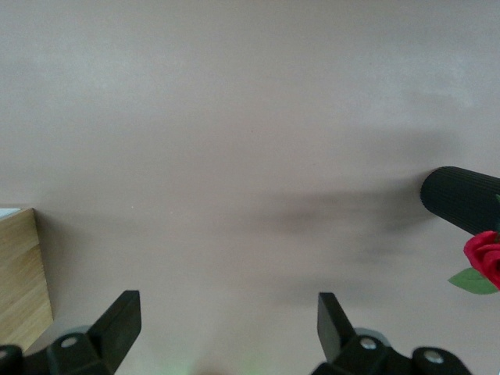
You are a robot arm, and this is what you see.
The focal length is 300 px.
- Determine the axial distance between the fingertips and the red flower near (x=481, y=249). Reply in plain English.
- Looking down the gripper's axis, the fingertips are behind the red flower near (x=481, y=249) by 7.6 cm.
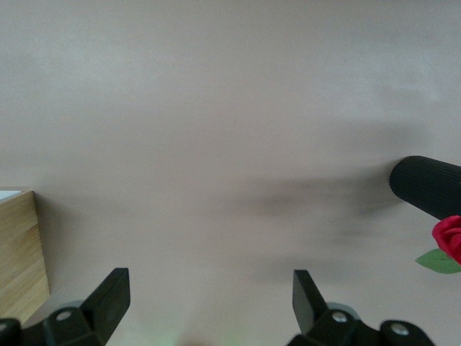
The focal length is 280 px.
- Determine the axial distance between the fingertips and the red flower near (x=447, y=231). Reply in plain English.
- Looking down the gripper's axis, the fingertips are behind the red flower near (x=447, y=231) by 7.8 cm.
